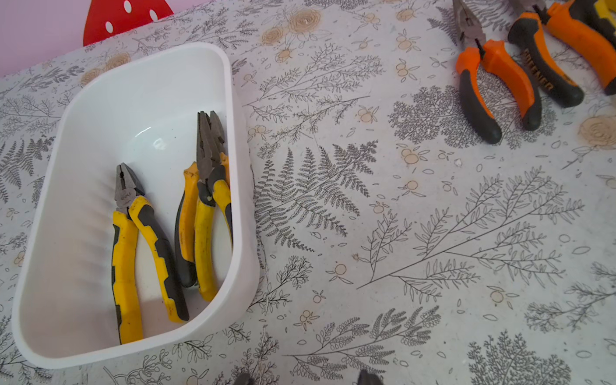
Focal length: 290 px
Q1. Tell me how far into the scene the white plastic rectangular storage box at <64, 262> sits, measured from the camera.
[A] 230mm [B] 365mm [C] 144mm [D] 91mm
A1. A

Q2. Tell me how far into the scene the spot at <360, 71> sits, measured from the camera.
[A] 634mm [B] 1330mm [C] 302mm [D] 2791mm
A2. C

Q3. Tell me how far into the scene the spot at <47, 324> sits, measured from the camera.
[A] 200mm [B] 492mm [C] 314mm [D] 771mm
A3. A

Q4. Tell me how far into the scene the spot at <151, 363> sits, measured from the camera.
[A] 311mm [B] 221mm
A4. B

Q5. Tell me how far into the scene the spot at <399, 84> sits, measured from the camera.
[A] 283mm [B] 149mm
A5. A

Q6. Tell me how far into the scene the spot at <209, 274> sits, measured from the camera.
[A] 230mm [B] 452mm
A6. A

